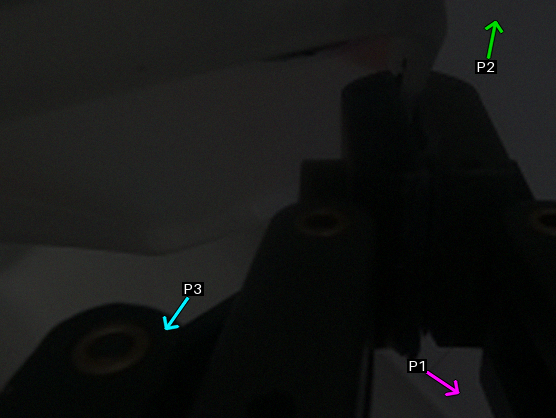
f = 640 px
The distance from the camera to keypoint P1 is 27cm.
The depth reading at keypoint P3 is 7cm.
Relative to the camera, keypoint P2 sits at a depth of 36cm.
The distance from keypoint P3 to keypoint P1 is 24cm.
